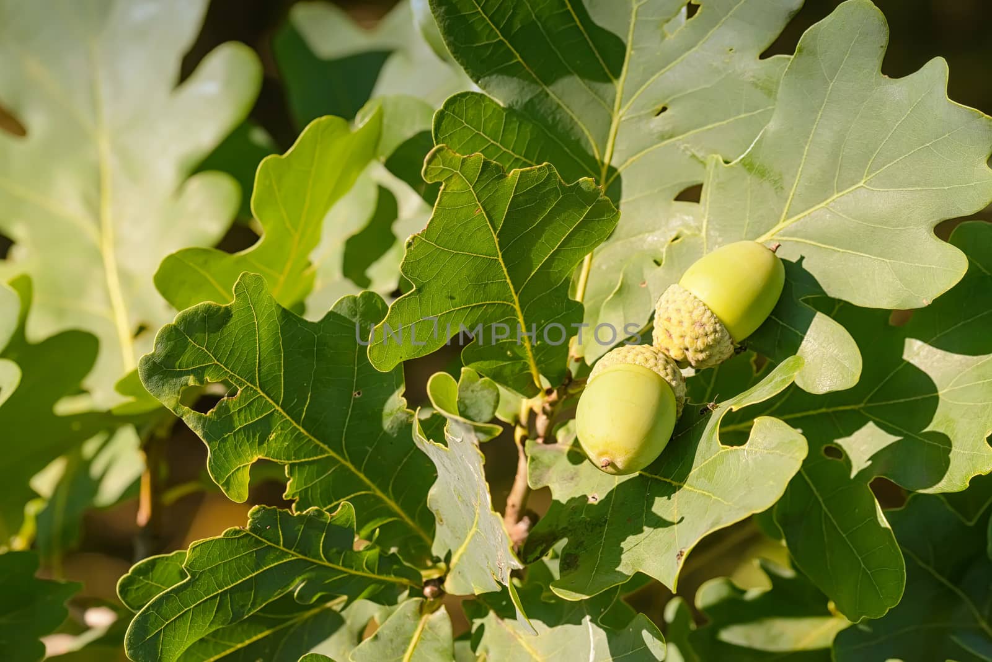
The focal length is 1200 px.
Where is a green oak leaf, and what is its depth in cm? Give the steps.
Location: (301, 406)
Edge pixels: (180, 313), (431, 523)
Apparent span = √((431 - 180)² + (523 - 313)²) = 327 px
True span ≈ 6.7 cm
Depth = focal length · true span / apparent span = 1200 · 6.7 / 327 = 24.6 cm
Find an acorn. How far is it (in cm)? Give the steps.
Location: (718, 304)
Edge pixels: (664, 352), (774, 251)
Apparent span = √((774 - 664)² + (352 - 251)²) = 149 px
True span ≈ 2.9 cm
Depth = focal length · true span / apparent span = 1200 · 2.9 / 149 = 23.4 cm
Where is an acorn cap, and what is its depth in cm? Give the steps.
Location: (649, 362)
Edge pixels: (607, 353), (684, 382)
Apparent span = √((684 - 607)² + (382 - 353)²) = 82 px
True span ≈ 1.6 cm
Depth = focal length · true span / apparent span = 1200 · 1.6 / 82 = 23.4 cm
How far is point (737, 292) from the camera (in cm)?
22.9
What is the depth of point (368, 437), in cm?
25.4
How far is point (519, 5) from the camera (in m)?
0.25
